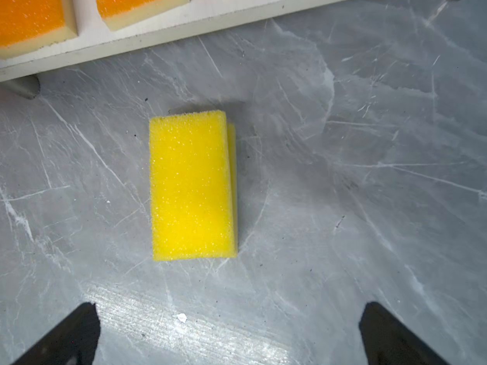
What depth does the camera see the yellow foam sponge at (191, 141) at? Answer in meters. 0.221 metres.
What is the lateral distance, with direction, from the gripper tips to the yellow foam sponge at (191, 141)? Answer in meters. Left by 0.038 metres.
How much up-down offset separates the yellow foam sponge at (191, 141) from the TCP's approach line in the tool frame? Answer in meters. Up by 0.010 metres.
